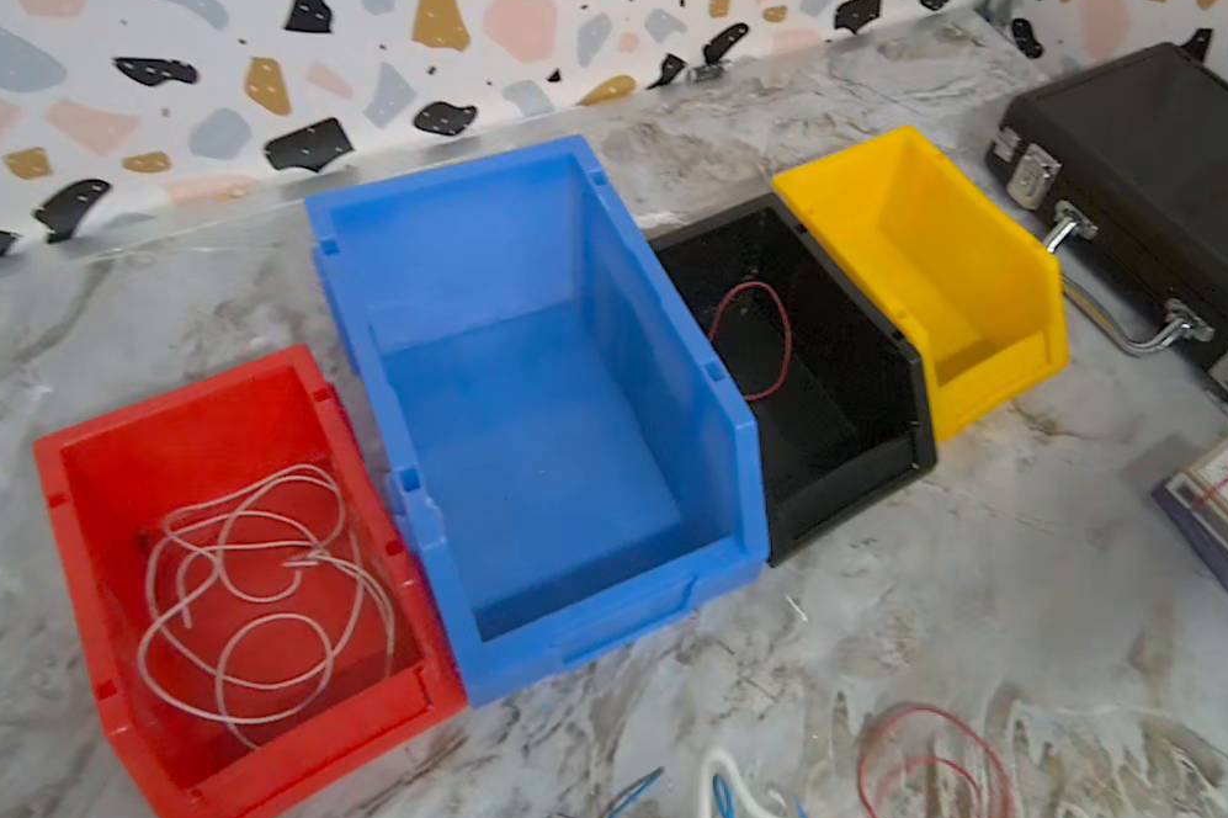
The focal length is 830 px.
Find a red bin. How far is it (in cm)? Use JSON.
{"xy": [318, 780], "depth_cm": 35.1}
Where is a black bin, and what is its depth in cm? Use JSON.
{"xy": [856, 487], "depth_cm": 44.9}
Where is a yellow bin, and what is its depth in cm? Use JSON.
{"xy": [944, 256], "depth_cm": 56.4}
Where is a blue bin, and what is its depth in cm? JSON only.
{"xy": [562, 472], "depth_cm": 47.4}
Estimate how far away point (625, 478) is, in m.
0.477
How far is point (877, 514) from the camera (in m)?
0.486
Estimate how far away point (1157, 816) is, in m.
0.414
